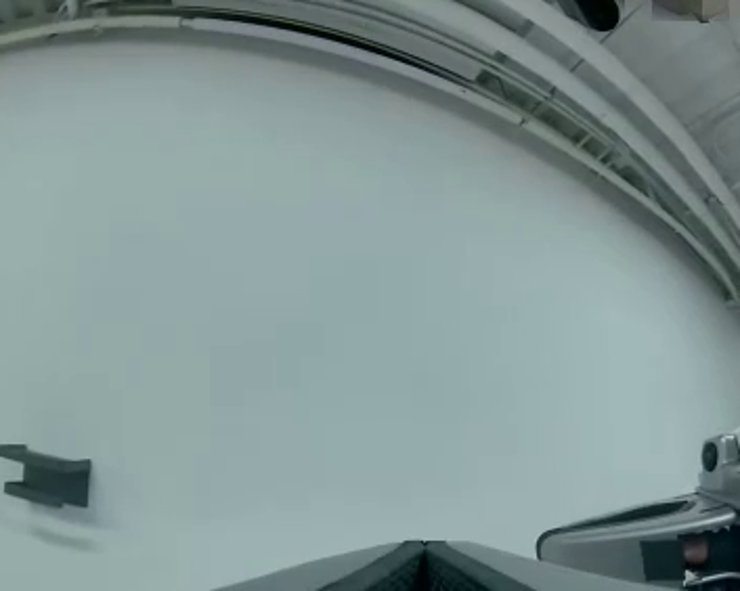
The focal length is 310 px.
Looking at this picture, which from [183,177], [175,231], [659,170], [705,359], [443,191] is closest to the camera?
[175,231]

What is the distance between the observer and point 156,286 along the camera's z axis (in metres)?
0.642

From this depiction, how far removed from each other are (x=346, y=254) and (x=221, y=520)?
2.124ft

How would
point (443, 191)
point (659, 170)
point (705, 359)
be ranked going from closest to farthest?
point (443, 191)
point (659, 170)
point (705, 359)

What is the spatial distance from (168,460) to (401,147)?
3.477ft

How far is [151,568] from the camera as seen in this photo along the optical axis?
39.8 centimetres

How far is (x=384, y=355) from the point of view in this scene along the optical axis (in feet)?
2.355

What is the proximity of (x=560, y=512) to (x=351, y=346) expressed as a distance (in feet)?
2.514

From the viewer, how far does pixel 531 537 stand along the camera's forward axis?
0.601m

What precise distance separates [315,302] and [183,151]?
0.555 metres

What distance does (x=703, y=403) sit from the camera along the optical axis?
1.170m

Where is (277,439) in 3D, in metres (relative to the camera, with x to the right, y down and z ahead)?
(-0.190, 0.273, 0.575)

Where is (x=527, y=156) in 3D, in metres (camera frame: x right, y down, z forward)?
(0.659, -0.646, 1.308)

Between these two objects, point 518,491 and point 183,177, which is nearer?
point 518,491

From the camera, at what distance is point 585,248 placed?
1.186m

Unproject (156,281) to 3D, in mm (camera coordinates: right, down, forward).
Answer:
(-456, -50, 645)

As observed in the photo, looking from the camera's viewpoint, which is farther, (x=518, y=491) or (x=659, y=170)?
(x=659, y=170)

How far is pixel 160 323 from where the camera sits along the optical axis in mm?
612

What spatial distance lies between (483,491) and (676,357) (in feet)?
4.711

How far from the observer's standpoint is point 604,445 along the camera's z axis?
2.649 ft

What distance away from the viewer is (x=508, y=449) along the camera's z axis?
0.700 m

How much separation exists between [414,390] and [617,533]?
0.614 metres

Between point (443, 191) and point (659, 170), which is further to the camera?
point (659, 170)
